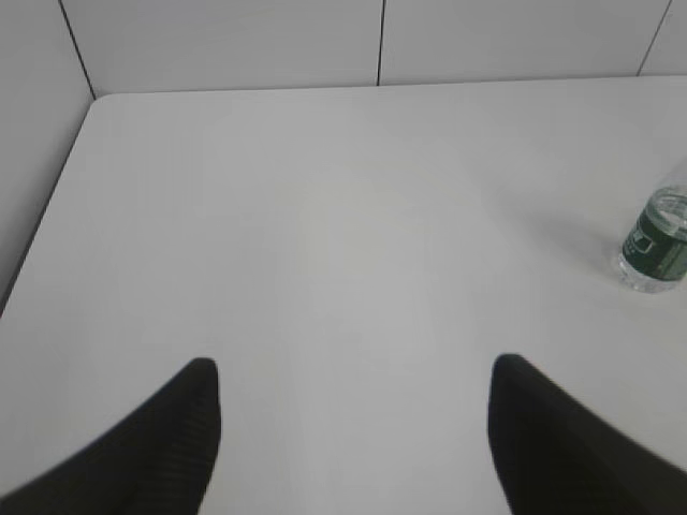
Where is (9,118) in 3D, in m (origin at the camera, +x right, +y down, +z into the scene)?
(-0.357, -0.130, 0.570)

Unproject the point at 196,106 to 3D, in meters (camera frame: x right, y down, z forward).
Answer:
(-0.206, -0.187, 0.744)

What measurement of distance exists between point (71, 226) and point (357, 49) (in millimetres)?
438

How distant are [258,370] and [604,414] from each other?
285mm

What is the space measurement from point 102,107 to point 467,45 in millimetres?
519

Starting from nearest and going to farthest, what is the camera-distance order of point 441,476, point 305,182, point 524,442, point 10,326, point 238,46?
point 524,442, point 441,476, point 10,326, point 305,182, point 238,46

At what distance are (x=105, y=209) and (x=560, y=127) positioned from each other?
57.8 centimetres

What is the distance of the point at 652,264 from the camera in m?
0.485

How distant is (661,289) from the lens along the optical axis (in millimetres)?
506

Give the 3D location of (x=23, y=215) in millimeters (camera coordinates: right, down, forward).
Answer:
(-354, -28, 589)

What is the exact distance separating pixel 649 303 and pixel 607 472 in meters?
0.499

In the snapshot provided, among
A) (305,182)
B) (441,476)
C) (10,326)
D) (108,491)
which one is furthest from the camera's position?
(305,182)

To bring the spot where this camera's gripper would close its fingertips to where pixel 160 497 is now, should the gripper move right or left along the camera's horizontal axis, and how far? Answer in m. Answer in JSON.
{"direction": "left", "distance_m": 0.032}

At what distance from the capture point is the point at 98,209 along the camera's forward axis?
0.595 metres

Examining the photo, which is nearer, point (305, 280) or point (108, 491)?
point (108, 491)

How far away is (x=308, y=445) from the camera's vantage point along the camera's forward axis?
0.409m

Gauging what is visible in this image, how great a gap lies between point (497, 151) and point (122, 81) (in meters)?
0.530

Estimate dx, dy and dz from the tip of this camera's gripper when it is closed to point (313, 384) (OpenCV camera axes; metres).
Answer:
(-0.028, 0.086, 0.324)

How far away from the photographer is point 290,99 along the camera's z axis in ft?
2.480

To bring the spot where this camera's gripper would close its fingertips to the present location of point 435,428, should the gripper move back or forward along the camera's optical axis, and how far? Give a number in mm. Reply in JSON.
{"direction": "forward", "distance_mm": 298}

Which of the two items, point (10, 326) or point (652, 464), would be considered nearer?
point (652, 464)

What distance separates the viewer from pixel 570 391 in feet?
1.444

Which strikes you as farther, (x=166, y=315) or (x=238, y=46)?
(x=238, y=46)

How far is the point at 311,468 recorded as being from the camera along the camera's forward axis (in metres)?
0.396

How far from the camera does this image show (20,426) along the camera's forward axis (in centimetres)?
42.0

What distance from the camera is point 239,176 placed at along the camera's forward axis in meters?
0.637

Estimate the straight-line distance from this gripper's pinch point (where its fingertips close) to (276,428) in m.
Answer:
0.324
